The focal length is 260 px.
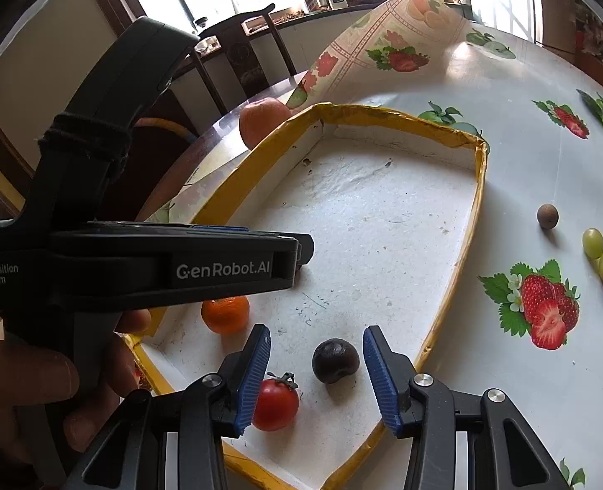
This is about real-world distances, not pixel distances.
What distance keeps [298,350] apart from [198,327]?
0.089 meters

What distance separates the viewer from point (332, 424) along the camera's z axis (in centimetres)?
12.5

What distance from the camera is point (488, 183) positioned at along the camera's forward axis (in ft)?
0.607

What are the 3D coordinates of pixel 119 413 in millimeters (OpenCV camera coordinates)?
(-60, 52, 54)

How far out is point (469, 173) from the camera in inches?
7.68

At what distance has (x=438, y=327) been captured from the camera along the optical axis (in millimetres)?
108

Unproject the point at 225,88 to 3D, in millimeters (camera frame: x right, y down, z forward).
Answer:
(-349, -715, 977)

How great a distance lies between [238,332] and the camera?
180 millimetres

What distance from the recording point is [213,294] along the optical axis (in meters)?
0.069

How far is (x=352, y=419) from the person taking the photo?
12.3 cm

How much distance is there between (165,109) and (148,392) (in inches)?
50.82

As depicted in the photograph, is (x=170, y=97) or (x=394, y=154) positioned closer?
(x=394, y=154)

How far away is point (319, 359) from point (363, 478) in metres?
0.081

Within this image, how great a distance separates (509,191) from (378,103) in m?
0.193

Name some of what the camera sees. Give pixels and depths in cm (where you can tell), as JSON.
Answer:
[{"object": "cherry tomato", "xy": [275, 403], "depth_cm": 12.0}, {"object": "dark round fruit", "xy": [334, 361], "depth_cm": 13.0}, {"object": "brown longan", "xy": [547, 216]}, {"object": "large apple", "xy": [263, 121], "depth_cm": 27.7}, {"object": "mandarin", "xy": [226, 314], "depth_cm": 16.2}]

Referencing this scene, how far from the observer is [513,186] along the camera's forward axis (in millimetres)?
173

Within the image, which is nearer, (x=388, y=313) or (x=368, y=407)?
(x=368, y=407)

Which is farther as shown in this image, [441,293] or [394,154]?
[394,154]
